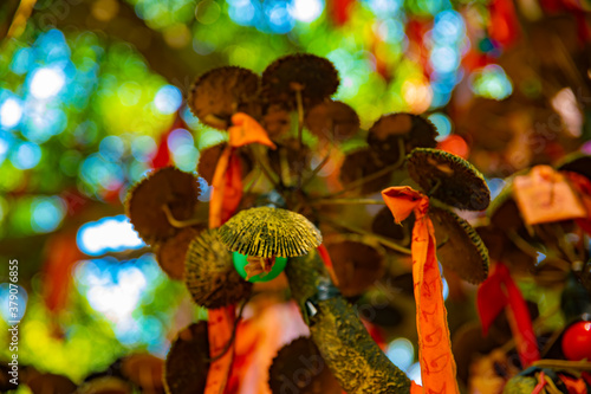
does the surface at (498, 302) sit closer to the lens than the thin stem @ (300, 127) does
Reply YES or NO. NO.
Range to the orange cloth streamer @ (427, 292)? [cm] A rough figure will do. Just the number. 76
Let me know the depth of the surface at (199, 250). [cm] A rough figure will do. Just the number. 80
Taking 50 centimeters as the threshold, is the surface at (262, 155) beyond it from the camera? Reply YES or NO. YES.
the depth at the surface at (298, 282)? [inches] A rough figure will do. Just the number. 33
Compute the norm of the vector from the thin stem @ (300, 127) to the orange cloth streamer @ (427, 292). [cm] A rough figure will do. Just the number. 23
